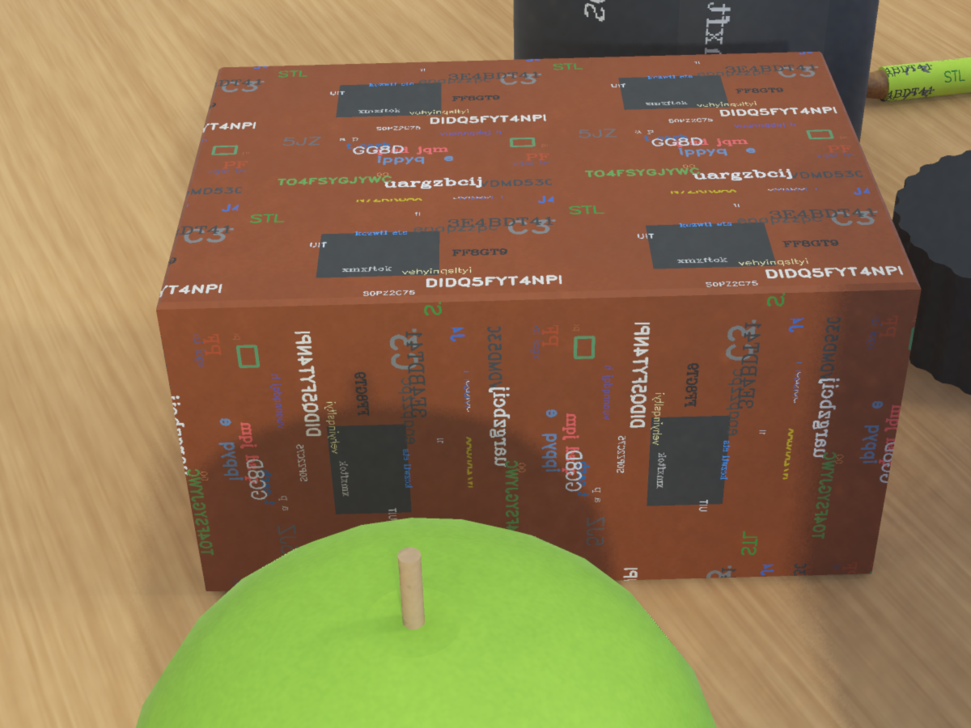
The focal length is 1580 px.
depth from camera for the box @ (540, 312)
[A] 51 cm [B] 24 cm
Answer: [B] 24 cm
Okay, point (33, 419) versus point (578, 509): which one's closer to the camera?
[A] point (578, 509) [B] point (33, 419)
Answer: [A] point (578, 509)
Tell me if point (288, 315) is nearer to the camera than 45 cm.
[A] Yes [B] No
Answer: [A] Yes
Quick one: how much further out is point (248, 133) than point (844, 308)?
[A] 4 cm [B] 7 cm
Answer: [A] 4 cm
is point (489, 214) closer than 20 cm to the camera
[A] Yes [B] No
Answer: [B] No
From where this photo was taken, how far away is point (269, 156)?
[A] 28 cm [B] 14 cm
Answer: [A] 28 cm
